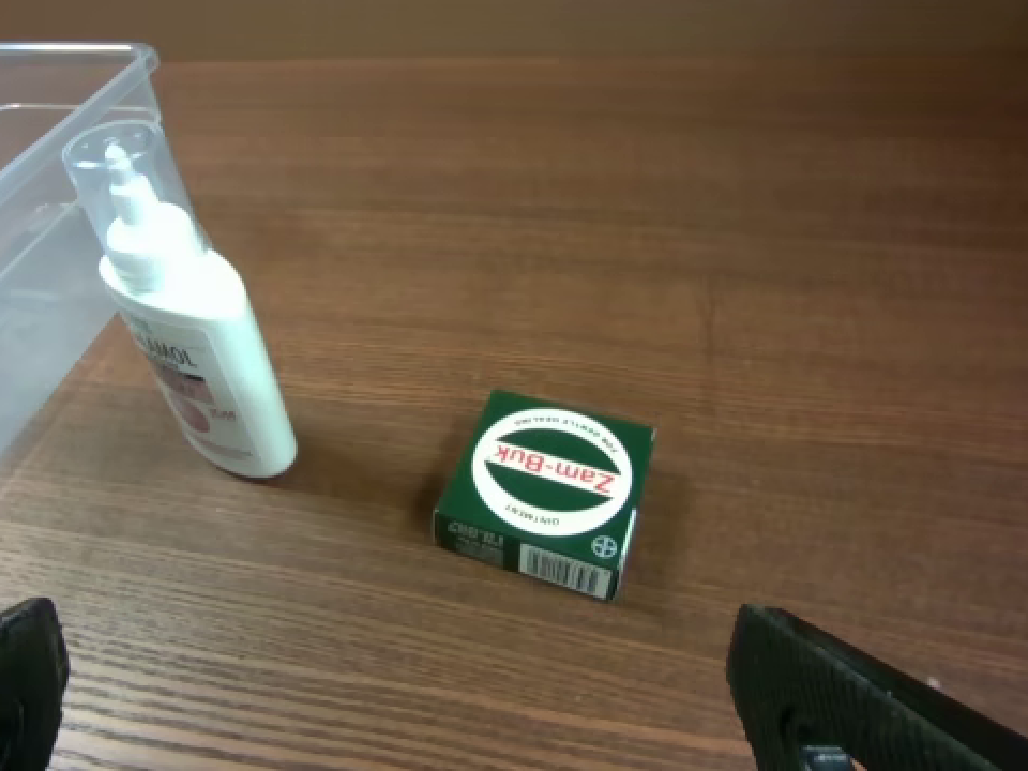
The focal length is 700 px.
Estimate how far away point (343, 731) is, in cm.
21.8
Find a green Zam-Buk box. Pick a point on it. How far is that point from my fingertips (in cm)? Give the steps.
Where the fingertips would meet: at (414, 638), depth ≈ 9.5 cm
Green Zam-Buk box: at (553, 495), depth ≈ 24.2 cm
Forward = object depth - fingertip depth = 24.2 - 9.5 = 14.7 cm
Right of the fingertips ≈ 4.8 cm
Down from the fingertips ≈ 0.4 cm
Total distance = √(forward² + right² + down²) = √(14.7² + 4.8² + 0.4²) = 15.5 cm
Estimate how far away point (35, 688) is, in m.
0.087
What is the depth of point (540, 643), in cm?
23.1
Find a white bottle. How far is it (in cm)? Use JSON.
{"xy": [200, 322], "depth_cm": 22.0}
